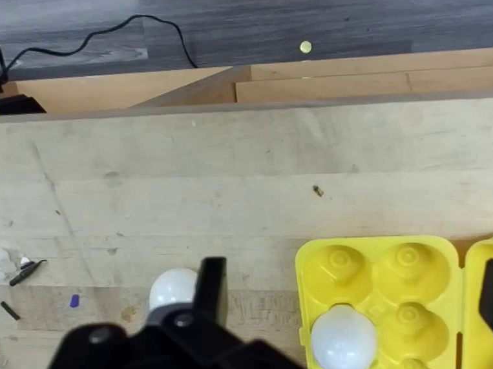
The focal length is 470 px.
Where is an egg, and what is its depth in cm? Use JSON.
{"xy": [343, 331], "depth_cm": 30.6}
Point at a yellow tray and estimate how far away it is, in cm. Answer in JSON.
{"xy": [395, 276], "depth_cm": 33.3}
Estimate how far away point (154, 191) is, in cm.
34.5
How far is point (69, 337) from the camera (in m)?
0.11
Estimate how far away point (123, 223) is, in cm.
36.1
